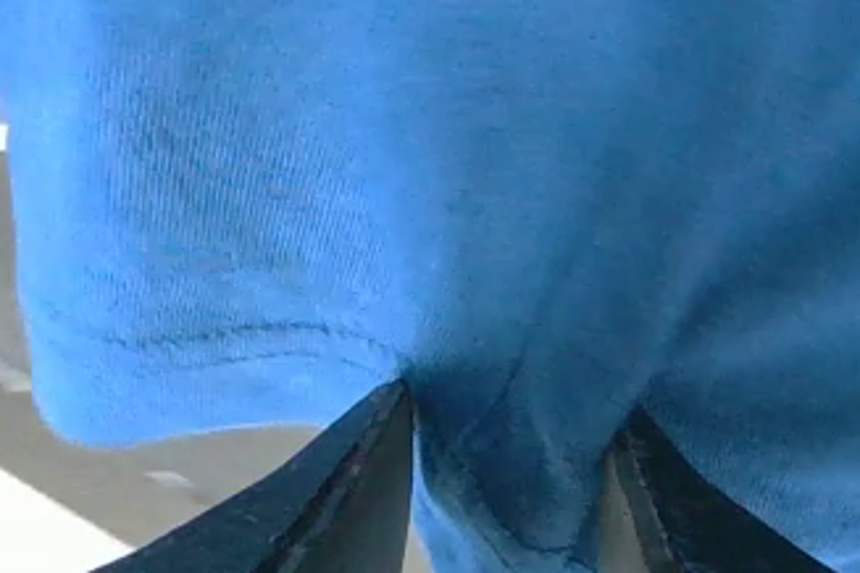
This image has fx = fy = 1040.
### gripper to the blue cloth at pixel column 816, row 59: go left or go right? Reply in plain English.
My answer: right.

